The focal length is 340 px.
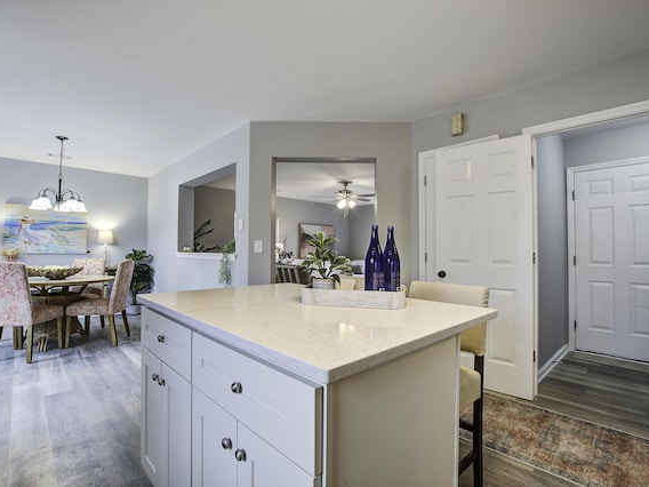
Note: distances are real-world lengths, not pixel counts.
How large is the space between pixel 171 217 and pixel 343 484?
201 inches

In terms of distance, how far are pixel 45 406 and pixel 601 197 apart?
5332mm

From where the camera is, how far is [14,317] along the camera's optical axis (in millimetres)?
3217

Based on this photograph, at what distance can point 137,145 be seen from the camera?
4.27 metres

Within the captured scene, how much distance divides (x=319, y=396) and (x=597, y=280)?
13.6 ft

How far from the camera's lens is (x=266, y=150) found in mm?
3474

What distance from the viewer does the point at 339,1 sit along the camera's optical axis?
1768mm

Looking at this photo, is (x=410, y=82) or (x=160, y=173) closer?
(x=410, y=82)

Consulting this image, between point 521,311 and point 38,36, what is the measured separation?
12.1 ft

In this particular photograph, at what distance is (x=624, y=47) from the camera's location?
7.08 feet

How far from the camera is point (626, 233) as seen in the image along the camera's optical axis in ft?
11.5

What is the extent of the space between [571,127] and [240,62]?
2.38m

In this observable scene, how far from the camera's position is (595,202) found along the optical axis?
369 centimetres

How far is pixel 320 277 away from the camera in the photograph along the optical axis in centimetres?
157

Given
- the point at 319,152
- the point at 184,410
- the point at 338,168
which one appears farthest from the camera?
the point at 338,168

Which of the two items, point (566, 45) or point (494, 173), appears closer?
point (566, 45)

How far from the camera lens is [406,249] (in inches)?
133

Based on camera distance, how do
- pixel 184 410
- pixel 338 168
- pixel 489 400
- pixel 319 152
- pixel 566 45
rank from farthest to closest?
pixel 338 168 → pixel 319 152 → pixel 489 400 → pixel 566 45 → pixel 184 410

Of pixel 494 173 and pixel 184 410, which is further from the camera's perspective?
pixel 494 173

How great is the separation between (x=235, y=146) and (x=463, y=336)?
3.09 meters

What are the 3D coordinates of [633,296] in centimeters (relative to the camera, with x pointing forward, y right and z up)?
(347, 313, -54)

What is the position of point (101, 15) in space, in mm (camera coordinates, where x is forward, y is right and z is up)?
(1869, -1227, 1251)

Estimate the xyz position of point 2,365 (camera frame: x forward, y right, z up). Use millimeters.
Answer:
(3156, -2986, -1129)
